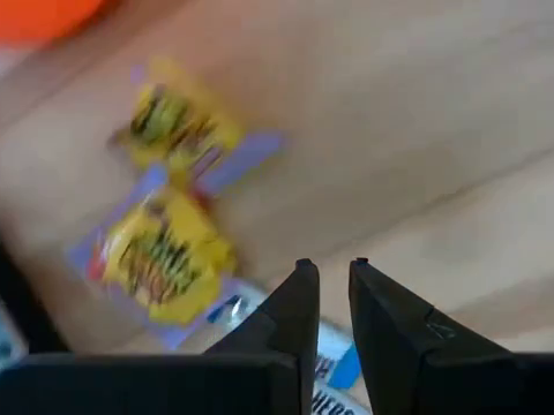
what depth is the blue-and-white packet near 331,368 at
around 19.9 cm

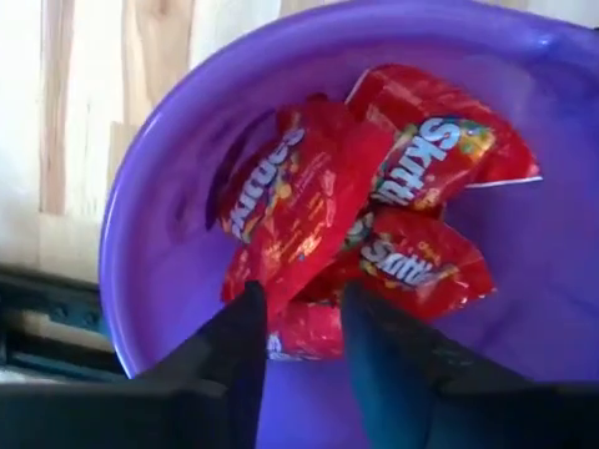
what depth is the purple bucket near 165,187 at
around 12.5 cm

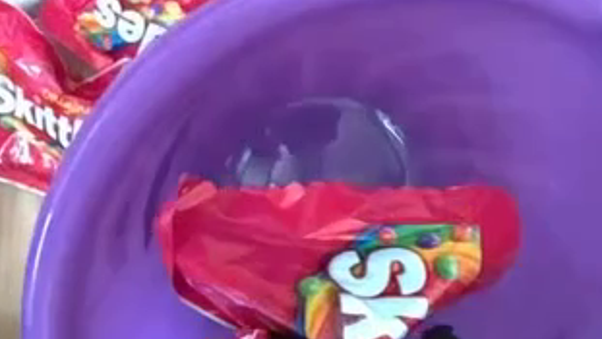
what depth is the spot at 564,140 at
around 17.2 cm

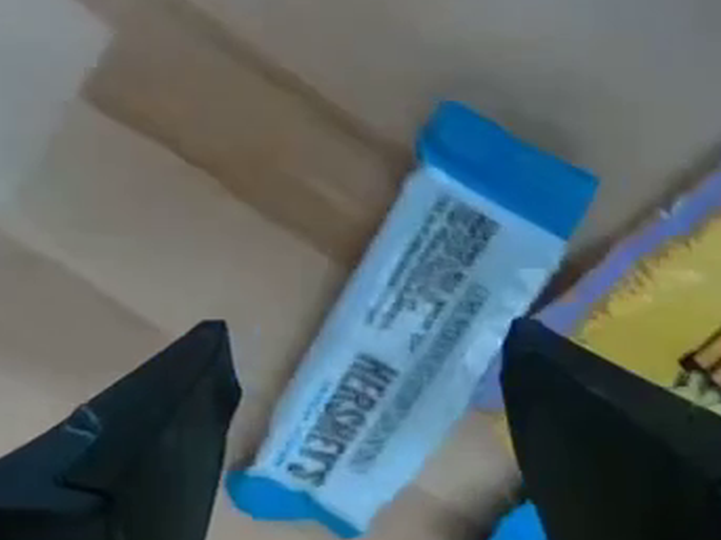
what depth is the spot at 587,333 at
around 13.3 cm

